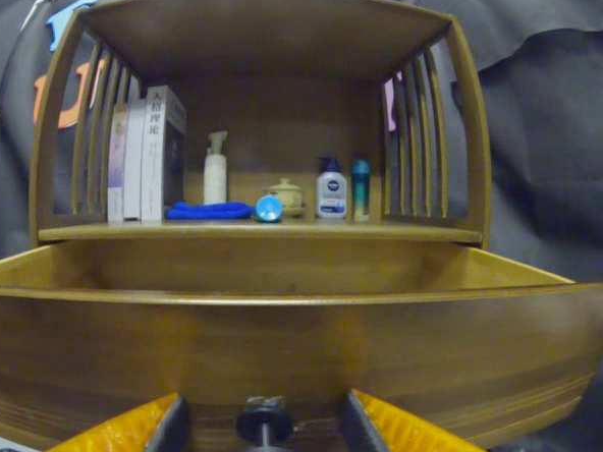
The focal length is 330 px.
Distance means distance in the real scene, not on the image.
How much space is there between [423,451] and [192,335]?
10.8cm

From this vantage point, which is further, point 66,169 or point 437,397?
point 66,169

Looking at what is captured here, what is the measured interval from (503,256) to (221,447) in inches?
35.23

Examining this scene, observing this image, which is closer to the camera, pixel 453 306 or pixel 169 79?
pixel 453 306

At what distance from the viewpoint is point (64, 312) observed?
0.117 meters

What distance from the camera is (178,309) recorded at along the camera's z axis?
0.410 feet

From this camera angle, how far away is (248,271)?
367 millimetres

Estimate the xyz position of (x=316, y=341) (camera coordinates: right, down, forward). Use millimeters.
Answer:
(7, 57, 133)

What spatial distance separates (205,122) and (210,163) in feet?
0.417

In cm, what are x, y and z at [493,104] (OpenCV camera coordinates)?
(56.4, -42.8, 77.1)

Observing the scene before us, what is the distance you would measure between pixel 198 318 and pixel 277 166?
1.952 ft

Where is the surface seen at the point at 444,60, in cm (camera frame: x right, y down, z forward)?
(48.7, -65.3, 88.0)

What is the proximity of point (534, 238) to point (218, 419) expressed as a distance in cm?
86.3

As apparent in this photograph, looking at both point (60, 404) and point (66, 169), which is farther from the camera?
point (66, 169)

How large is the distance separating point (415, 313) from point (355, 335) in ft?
0.098

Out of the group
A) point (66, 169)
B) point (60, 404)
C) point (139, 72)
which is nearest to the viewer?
point (60, 404)

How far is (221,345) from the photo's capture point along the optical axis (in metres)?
0.128

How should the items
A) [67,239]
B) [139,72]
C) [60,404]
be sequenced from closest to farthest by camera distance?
[60,404] < [67,239] < [139,72]

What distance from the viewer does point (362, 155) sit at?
0.713 m

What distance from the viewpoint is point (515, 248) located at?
750mm

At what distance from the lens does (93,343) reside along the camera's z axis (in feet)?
0.395

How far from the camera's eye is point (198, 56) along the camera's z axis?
515 mm

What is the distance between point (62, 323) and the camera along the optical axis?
11.7cm
